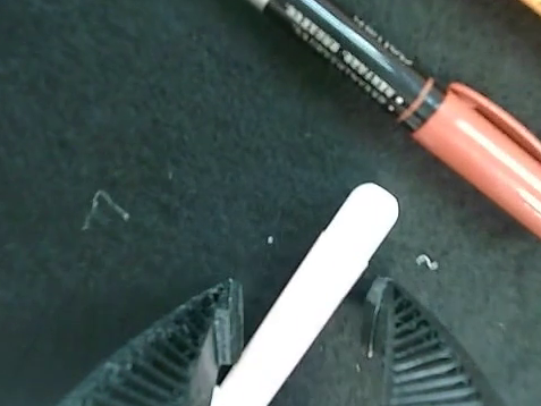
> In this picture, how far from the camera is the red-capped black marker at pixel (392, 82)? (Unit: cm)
~12.9 centimetres
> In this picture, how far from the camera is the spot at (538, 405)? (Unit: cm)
~14.8 centimetres
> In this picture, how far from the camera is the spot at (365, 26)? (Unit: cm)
~13.0 centimetres
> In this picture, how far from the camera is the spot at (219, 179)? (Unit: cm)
~14.4 centimetres
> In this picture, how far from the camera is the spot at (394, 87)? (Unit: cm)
~12.9 centimetres
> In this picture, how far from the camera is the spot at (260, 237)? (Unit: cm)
~14.6 centimetres
